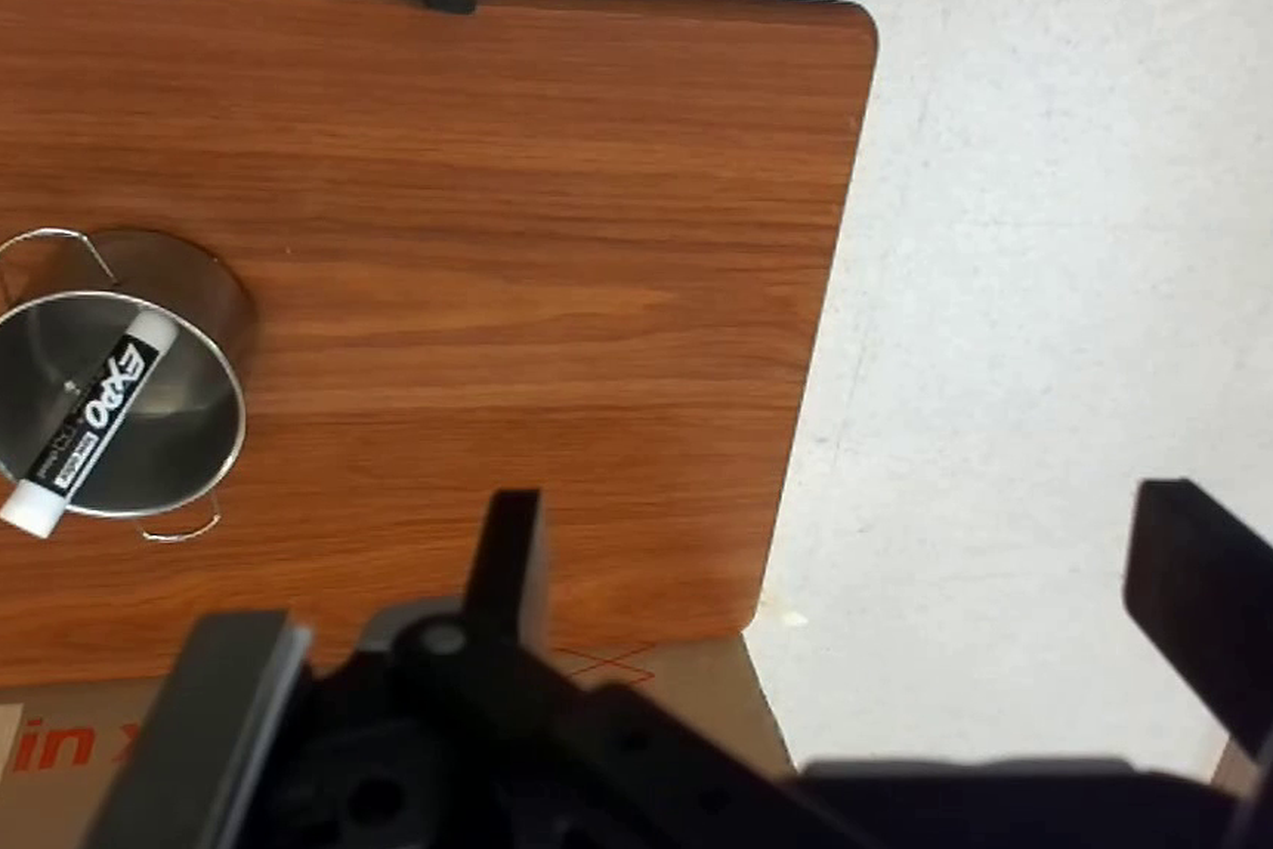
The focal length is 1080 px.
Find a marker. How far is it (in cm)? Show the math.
Location: (73, 451)
Edge pixels: (20, 528), (162, 313)
Size in the image = sqrt((162 - 20)^2 + (528 - 313)^2) = 258 px
Physical size ≈ 8.9 cm
Depth = focal length * physical size / size in the image = 1080 * 8.9 / 258 = 37.3 cm
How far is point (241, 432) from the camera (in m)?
0.399
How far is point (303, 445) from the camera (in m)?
0.489
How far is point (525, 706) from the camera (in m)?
0.098
